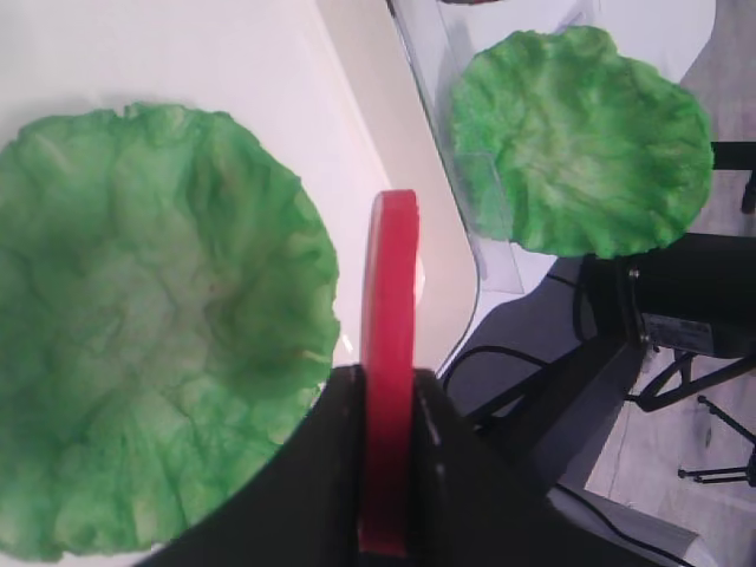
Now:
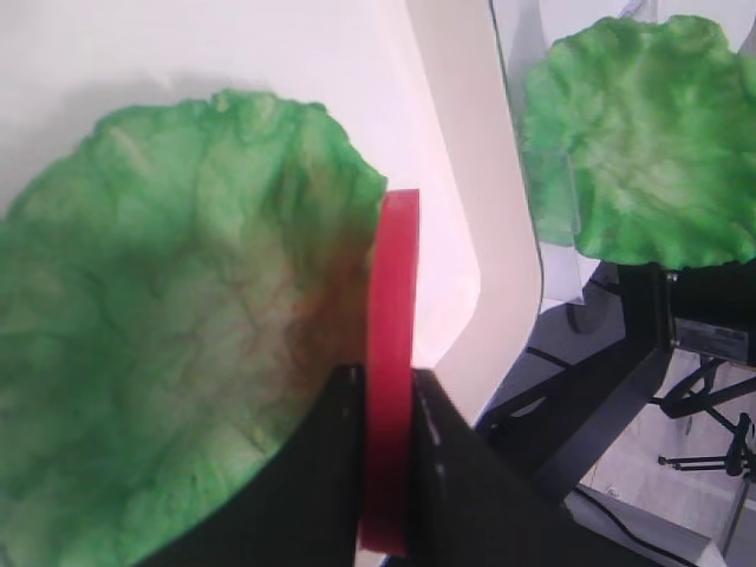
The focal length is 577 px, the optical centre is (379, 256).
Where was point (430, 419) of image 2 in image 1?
on the gripper
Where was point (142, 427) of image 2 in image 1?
[72, 387]
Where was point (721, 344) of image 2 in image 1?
[688, 337]
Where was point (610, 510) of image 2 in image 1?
[600, 510]
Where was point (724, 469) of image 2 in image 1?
[746, 480]
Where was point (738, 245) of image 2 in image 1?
[657, 231]
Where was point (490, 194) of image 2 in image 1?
[421, 193]
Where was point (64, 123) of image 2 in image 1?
[2, 135]
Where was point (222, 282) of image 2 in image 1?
[141, 265]
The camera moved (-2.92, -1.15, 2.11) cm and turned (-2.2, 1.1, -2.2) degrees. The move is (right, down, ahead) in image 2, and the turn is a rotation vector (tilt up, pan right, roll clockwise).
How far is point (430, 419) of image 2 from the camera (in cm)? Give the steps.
Same point in image 1: it moves with the camera, so can't triangulate
Depth by eye ≈ 9.3 cm
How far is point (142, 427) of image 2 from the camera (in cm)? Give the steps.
Same point in image 1: (72, 387)
Lens distortion: small
Corrected for the turn = (72, 387) rotated by (2.2, -1.1, 2.2) degrees = (56, 353)
Disparity in x = 56 − 142 = -86 px
Pixels from centre = 56 − 379 = -323 px
Depth = (focal length × move right − pixels from centre × move ahead) / disparity = (577 × (-2.92) − (-323) × 2.11) / (-86) = (-1684.84 − (-681.53)) / (-86) = -1003.31 / (-86) = 11.7 cm
